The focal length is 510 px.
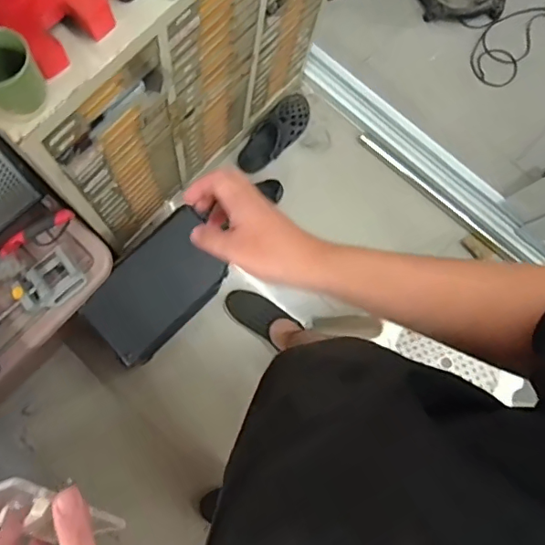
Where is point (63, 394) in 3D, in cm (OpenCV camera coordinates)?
(-60.2, 35.0, 144.9)

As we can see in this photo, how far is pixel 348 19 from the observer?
177.7cm

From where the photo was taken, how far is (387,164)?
163.3cm

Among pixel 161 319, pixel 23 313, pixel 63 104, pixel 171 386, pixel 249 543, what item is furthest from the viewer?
pixel 171 386

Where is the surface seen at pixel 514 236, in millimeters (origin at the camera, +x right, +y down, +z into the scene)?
(692, -108, 1569)

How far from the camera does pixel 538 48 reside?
1851 millimetres

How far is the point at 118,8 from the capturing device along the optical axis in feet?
2.235

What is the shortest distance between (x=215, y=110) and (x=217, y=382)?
2.466 ft

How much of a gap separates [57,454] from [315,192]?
1.070m

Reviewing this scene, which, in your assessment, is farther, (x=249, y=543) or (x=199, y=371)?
(x=199, y=371)

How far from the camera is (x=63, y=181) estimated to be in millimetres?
826

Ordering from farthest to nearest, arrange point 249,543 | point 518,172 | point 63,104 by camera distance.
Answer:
point 518,172
point 63,104
point 249,543

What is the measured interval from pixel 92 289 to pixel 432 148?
108.2 cm

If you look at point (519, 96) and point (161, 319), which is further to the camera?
point (519, 96)

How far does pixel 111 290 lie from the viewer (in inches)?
45.46

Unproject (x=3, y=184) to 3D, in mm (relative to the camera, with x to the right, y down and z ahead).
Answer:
(-549, -178, 983)

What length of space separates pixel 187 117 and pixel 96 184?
26.1 cm

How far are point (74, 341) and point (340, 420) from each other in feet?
3.904

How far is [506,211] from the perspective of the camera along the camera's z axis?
1.574m

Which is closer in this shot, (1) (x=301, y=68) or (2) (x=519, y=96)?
(1) (x=301, y=68)

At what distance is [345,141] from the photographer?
1.626 meters

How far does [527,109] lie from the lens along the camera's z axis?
182.0 centimetres

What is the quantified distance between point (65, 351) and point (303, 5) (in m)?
1.105
